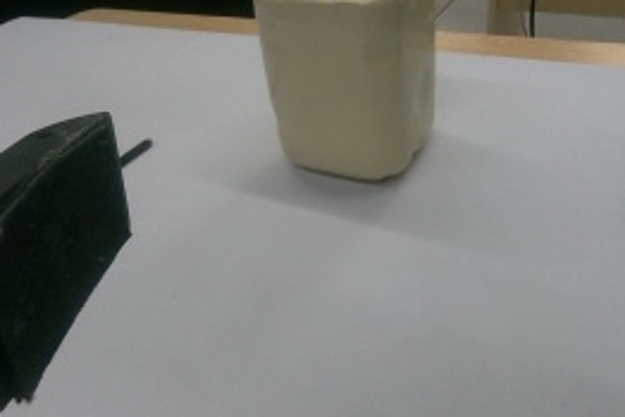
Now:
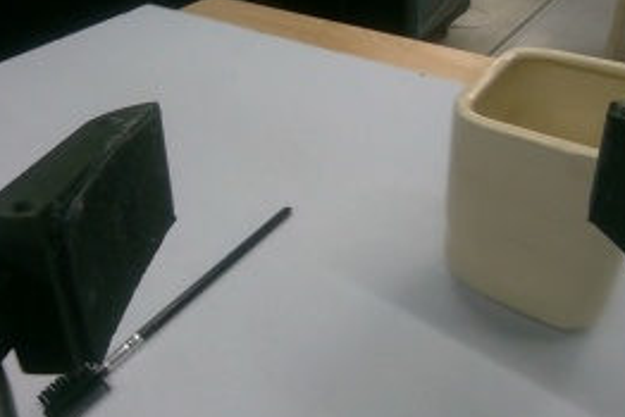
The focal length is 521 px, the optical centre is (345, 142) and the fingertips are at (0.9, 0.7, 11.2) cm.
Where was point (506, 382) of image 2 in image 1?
[331, 224]
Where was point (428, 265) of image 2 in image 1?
[272, 161]
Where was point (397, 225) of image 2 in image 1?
[247, 139]
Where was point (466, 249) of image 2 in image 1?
[291, 127]
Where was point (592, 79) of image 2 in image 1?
out of view
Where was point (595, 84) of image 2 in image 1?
out of view
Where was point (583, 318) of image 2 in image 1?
[397, 166]
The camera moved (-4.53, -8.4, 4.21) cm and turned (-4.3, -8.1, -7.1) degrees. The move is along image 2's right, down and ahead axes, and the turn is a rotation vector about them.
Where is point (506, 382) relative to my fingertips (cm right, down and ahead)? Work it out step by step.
Same point in image 1: (331, 224)
Lens distortion: small
With the camera's turn undone = (331, 224) rotated by (4.3, 8.1, 7.1) degrees = (397, 187)
Parallax in y = 187 − 382 = -195 px
Pixels from centre = 187 − 142 = 45 px
Depth = (focal length × move down − pixels from centre × move ahead) ÷ parallax = (521 × (-8.4) − 45 × 4.21) ÷ (-195) = (-4376.4 − 189.45) ÷ (-195) = -4565.85 ÷ (-195) = 23.4 cm
Right of the camera = (x − centre x) × depth ÷ focal length = (506 − 345) × 23.4 ÷ 521 = 7.2 cm
Down from the camera = (y − centre y) × depth ÷ focal length = (382 − 142) × 23.4 ÷ 521 = 10.8 cm
From the fingertips = (right, down, depth) − fingertips = (7.2, 10.8, 23.4) − (0.9, 0.7, 11.2) = (6.3, 10.1, 12.2) cm
Between the fingers? no
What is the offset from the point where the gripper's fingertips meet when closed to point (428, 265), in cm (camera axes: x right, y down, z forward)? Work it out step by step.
Same point in image 1: (272, 161)
Lens distortion: small
With the camera's turn undone = (272, 161) rotated by (4.3, 8.1, 7.1) degrees = (347, 117)
Parallax in y = 117 − 265 = -148 px
Pixels from centre = 117 − 142 = -25 px
Depth = (focal length × move down − pixels from centre × move ahead) ÷ parallax = (521 × (-8.4) − (-25) × 4.21) ÷ (-148) = (-4376.4 − (-105.25)) ÷ (-148) = -4271.15 ÷ (-148) = 28.9 cm
Right of the camera = (x − centre x) × depth ÷ focal length = (428 − 345) × 28.9 ÷ 521 = 4.6 cm
Down from the camera = (y − centre y) × depth ÷ focal length = (265 − 142) × 28.9 ÷ 521 = 6.8 cm
From the fingertips = (right, down, depth) − fingertips = (4.6, 6.8, 28.9) − (0.9, 0.7, 11.2) = (3.7, 6.1, 17.7) cm
Between the fingers? no
